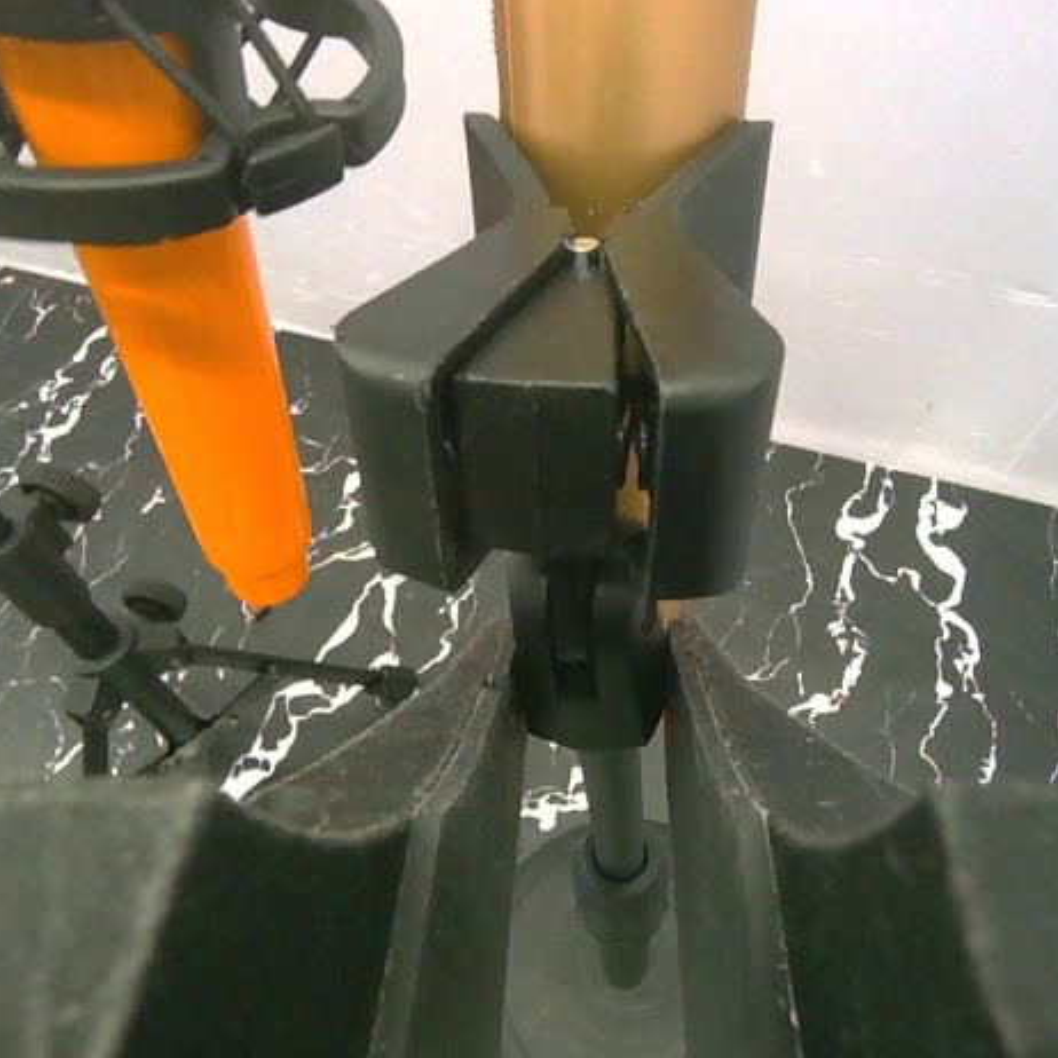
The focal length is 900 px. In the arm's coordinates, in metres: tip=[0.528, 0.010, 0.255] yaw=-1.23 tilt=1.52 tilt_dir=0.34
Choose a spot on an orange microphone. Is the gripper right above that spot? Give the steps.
Orange microphone: at (191, 346)
Where the gripper would land: (596, 636)
Error right in the picture ~ -0.086 m
Error up in the picture ~ 0.068 m
Picture right, in the arm's axes = (cos(yaw), sin(yaw)) = (cos(-1.23), sin(-1.23)) = (0.334, -0.942)
Picture up, in the arm's axes = (-sin(yaw), cos(yaw)) = (0.942, 0.334)
Move = error right * picture right + error up * picture up = -0.086 * (0.334, -0.942) + 0.068 * (0.942, 0.334) = (0.035, 0.104) m
New position = tip + move = (0.528, 0.010) + (0.035, 0.104) = (0.563, 0.114) m
Length of the move = sqrt(0.035**2 + 0.104**2) = 0.110 m
Lined up (within 0.02 m)? 0.110 >= 0.02, so no
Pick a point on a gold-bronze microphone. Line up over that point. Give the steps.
Gold-bronze microphone: at (630, 51)
Where the gripper would land: (596, 636)
Error right in the picture ~ 0.004 m
Error up in the picture ~ 0.025 m
Picture right, in the arm's axes = (cos(yaw), sin(yaw)) = (cos(-1.23), sin(-1.23)) = (0.334, -0.942)
Picture up, in the arm's axes = (-sin(yaw), cos(yaw)) = (0.942, 0.334)
Move = error right * picture right + error up * picture up = 0.004 * (0.334, -0.942) + 0.025 * (0.942, 0.334) = (0.025, 0.005) m
New position = tip + move = (0.528, 0.010) + (0.025, 0.005) = (0.553, 0.015) m
Length of the move = sqrt(0.025**2 + 0.005**2) = 0.025 m
Lined up to begin with (within 0.02 m)? 0.025 >= 0.02, so no
